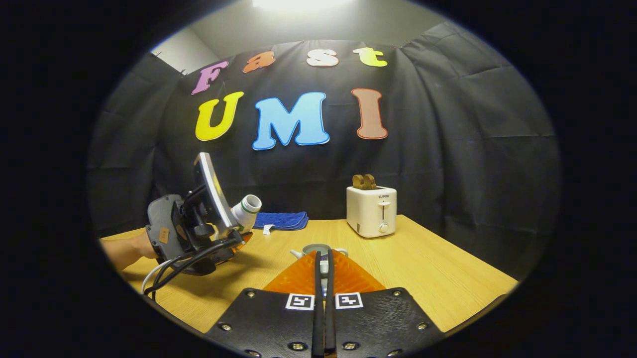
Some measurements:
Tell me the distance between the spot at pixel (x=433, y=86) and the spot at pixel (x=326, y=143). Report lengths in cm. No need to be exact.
68 centimetres
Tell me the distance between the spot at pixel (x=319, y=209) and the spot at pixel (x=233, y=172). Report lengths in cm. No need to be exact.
46 centimetres
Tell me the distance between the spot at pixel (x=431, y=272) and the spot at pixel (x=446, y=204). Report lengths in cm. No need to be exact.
42 centimetres
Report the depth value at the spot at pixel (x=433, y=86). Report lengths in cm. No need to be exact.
49 centimetres
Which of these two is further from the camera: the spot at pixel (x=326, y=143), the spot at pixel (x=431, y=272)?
the spot at pixel (x=326, y=143)
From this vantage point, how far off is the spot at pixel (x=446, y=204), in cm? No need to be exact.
48 centimetres
